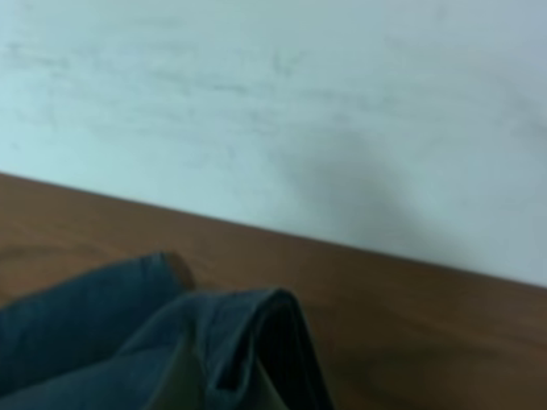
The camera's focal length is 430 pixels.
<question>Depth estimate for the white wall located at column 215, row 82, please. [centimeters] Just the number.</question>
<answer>28.2</answer>
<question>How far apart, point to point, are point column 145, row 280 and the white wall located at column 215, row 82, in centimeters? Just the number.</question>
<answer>16.8</answer>
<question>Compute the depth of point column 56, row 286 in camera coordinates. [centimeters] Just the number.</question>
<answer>33.0</answer>
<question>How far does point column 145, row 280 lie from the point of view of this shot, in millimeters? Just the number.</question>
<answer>339</answer>
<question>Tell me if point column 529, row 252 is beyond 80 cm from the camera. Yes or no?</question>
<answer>No</answer>
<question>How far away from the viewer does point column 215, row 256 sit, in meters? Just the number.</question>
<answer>0.363</answer>
